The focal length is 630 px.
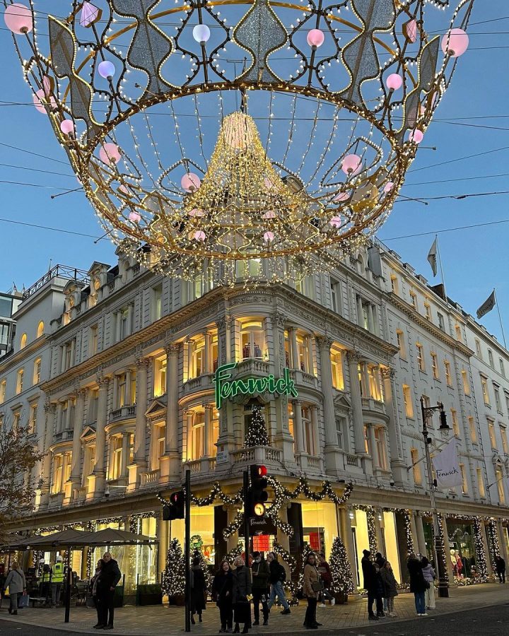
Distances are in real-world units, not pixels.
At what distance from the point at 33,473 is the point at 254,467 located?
29452 mm

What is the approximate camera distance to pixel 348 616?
17.8 m

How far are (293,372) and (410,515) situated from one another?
10842mm

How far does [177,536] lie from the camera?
27922mm

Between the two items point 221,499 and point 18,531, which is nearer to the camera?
point 221,499

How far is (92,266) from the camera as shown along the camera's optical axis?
40250 mm

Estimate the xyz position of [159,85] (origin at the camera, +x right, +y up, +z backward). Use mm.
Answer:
(-1309, 3207, -8719)

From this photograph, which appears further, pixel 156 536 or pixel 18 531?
pixel 18 531

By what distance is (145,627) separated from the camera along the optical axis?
16.1m

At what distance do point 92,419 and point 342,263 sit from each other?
16.5m

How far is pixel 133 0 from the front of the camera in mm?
8148

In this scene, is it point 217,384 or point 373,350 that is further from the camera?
point 373,350

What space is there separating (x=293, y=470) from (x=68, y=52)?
767 inches

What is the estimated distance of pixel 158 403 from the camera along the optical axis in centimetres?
3027

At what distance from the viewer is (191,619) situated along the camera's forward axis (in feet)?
56.4

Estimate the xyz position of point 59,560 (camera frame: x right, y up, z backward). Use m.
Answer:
(-10.42, -12.95, -33.88)

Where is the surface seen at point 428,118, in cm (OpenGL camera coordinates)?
(269, 309, -979)

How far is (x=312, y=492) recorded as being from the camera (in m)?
25.1

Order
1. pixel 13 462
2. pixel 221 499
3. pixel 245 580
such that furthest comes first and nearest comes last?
pixel 13 462, pixel 221 499, pixel 245 580

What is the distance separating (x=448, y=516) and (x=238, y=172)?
2888 cm

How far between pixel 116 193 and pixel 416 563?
1287cm

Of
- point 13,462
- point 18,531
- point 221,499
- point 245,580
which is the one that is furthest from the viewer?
point 18,531

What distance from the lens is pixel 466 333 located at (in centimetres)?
4766
